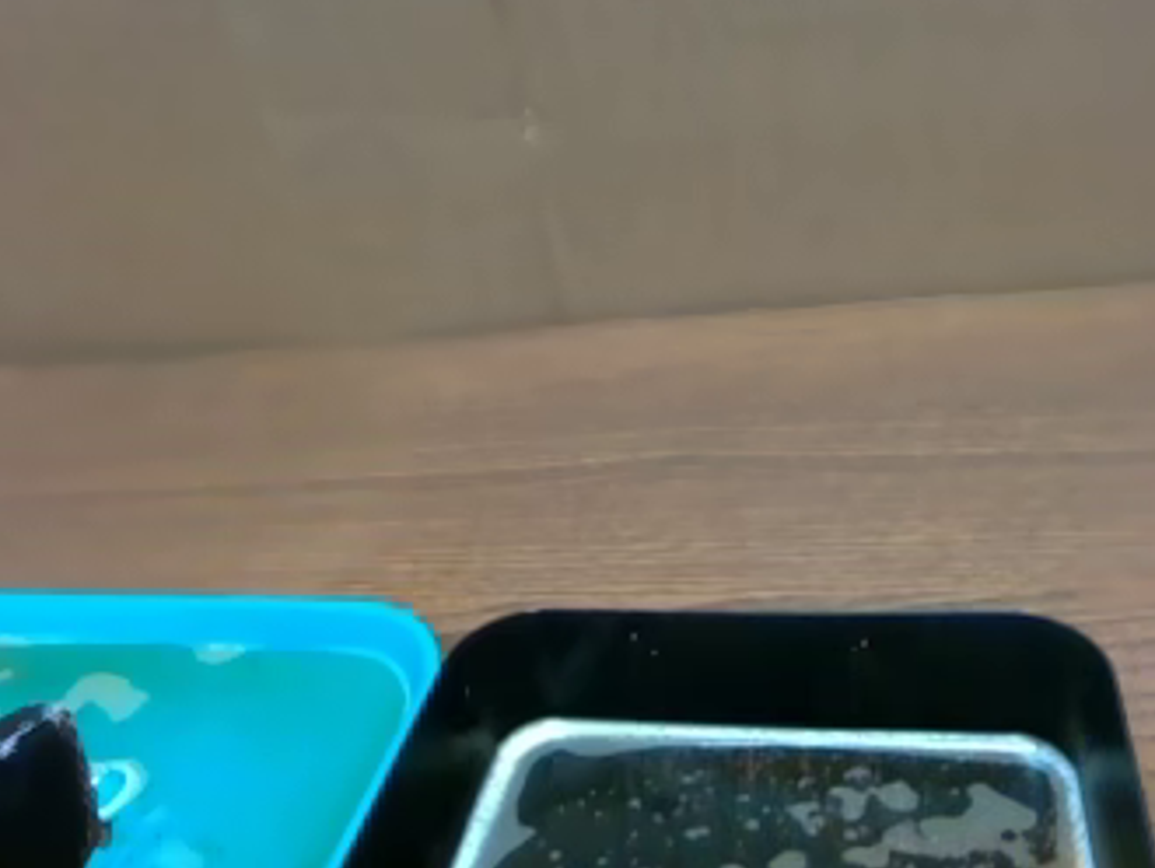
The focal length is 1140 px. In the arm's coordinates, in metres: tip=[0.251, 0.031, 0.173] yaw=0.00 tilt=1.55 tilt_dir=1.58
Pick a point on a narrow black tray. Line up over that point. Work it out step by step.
Narrow black tray: pixel (936, 673)
Going straight down, the gripper lands: below the image
Offset right in the image: about 0.062 m
Offset up in the image: about 0.181 m
Image right, in the arm's axes = (cos(yaw), sin(yaw)) = (cos(0.00), sin(0.00)) = (1.000, 0.000)
Image up, in the arm's axes = (-sin(yaw), cos(yaw)) = (0.000, 1.000)
Move = offset right * image right + offset up * image up = 0.062 * (1.000, 0.000) + 0.181 * (0.000, 1.000) = (0.062, 0.181) m
Target = tip + move = (0.251, 0.031) + (0.062, 0.181) = (0.313, 0.212) m
Distance to move = sqrt(0.062^2 + 0.181^2) = 0.191 m
Lined up before the move (within 0.02 m)? 0.191 >= 0.02, so no
